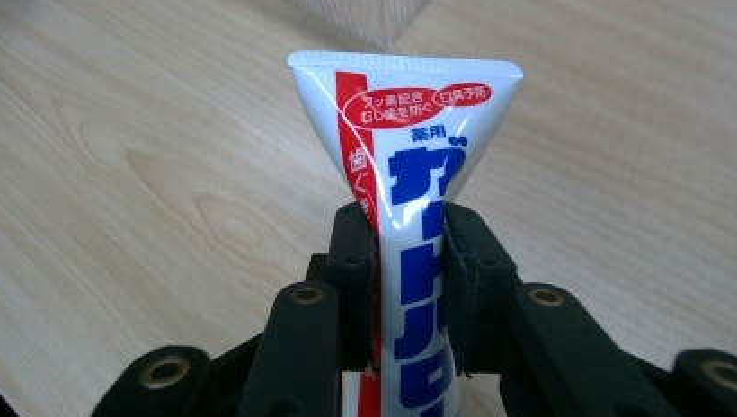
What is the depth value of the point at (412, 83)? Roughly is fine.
approximately 4 inches
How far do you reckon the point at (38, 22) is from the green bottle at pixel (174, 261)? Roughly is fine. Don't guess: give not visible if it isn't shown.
not visible
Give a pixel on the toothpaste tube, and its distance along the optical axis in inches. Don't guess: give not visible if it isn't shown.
(408, 144), 4 inches
